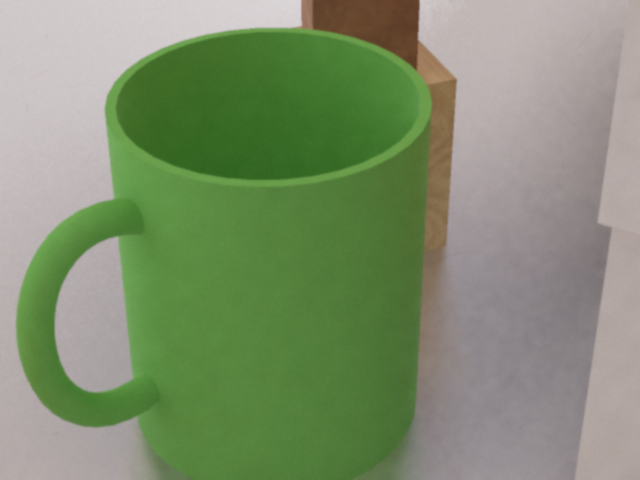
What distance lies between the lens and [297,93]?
40.8cm

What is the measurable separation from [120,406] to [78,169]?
17.7 centimetres

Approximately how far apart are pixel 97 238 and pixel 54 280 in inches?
0.59

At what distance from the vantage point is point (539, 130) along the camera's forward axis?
0.56m

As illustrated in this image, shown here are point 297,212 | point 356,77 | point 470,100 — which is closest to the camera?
point 297,212

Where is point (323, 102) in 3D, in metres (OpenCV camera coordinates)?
(0.001, -0.041, 0.408)

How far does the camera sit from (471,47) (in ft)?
2.04

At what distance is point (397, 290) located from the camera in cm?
36.8

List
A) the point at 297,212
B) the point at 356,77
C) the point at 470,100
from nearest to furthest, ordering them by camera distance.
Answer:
the point at 297,212 < the point at 356,77 < the point at 470,100

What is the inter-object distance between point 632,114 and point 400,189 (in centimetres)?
8.0

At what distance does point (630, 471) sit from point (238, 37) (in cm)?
16.6

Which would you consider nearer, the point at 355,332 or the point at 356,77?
the point at 355,332

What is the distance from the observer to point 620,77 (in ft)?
0.92

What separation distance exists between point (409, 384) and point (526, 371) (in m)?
0.05

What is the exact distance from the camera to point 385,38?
0.44 metres

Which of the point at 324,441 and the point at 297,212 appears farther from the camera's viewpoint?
the point at 324,441

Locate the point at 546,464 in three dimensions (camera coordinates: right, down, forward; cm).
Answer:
(6.7, 6.6, 39.8)

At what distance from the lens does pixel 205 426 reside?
378 mm

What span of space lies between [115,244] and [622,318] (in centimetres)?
21.5

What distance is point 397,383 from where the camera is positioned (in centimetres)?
38.9

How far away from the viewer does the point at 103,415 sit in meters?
0.37

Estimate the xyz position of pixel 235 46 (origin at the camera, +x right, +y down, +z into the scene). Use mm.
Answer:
(-25, -57, 398)

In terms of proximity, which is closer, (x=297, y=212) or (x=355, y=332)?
(x=297, y=212)
